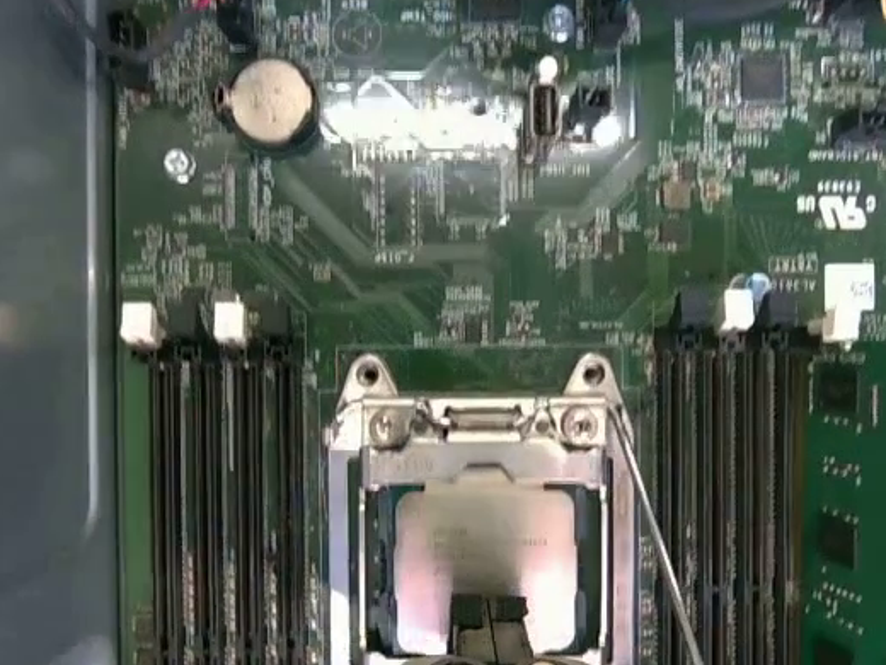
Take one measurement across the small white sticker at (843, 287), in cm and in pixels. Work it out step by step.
True span ≈ 1.3 cm
Opposite edges: (825, 287), (874, 287)
Apparent span = 874 - 825 = 49 px
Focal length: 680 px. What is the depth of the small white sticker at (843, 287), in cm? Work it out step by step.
Distance from the camera = focal length × true span / apparent span = 680 × 1.3 / 49 = 18.0 cm
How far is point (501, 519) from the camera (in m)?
0.16
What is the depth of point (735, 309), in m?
0.15
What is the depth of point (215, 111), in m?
0.17
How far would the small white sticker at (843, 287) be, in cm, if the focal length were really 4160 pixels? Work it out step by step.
Distance from the camera = focal length × true span / apparent span = 4160 × 1.3 / 49 = 110.4 cm
